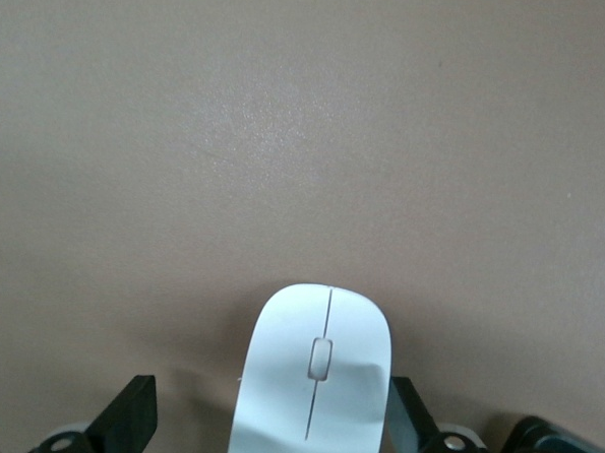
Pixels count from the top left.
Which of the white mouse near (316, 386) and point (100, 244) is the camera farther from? Point (100, 244).
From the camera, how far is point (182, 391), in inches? Approximately 6.9 inches.
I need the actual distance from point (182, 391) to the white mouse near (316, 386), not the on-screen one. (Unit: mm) Approximately 65 millimetres.
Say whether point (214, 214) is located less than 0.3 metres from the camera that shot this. Yes.
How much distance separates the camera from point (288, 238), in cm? Approximately 17.4 centimetres.
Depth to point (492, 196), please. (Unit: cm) Approximately 17.2 centimetres.
